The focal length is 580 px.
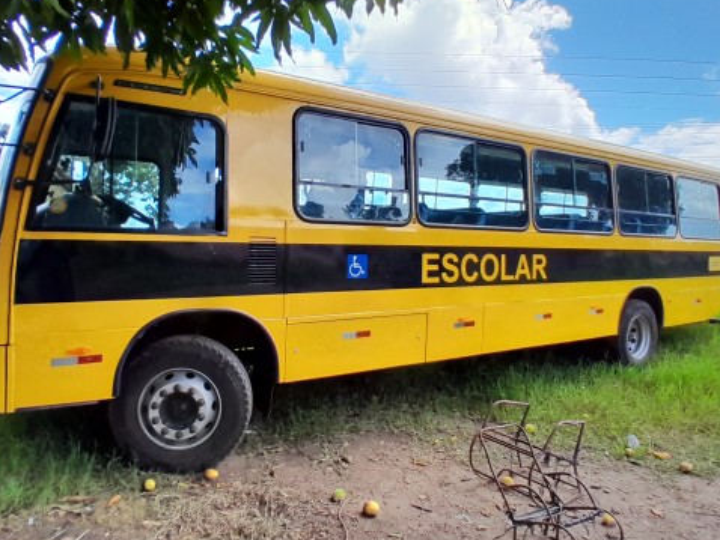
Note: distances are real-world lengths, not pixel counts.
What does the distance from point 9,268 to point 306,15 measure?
2360 mm

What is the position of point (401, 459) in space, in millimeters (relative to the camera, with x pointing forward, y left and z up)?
(4421, -304, -1411)

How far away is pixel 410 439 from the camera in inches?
189

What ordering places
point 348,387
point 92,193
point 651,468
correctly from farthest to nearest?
point 348,387, point 651,468, point 92,193

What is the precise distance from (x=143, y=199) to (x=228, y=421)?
161cm

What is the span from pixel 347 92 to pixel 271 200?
1192 mm

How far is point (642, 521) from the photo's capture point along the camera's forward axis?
3724 millimetres

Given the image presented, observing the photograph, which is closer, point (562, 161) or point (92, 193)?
point (92, 193)

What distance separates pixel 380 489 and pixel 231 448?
105 cm

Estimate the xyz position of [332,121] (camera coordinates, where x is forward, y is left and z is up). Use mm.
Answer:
(4626, 227, 1205)

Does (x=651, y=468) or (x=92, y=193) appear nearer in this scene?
(x=92, y=193)

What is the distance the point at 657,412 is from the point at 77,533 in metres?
4.80

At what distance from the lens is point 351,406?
535 cm

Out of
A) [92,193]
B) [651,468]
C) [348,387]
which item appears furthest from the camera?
[348,387]

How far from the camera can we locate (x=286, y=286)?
4.28 metres

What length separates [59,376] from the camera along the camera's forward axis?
3.45 meters

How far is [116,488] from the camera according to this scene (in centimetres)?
362

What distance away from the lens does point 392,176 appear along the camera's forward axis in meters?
4.98

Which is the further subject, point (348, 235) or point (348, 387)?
point (348, 387)

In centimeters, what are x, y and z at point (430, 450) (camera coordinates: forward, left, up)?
(461, -54, -140)

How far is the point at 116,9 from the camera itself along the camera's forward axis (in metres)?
2.10

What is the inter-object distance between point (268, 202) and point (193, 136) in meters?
0.71

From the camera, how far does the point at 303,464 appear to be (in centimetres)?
424
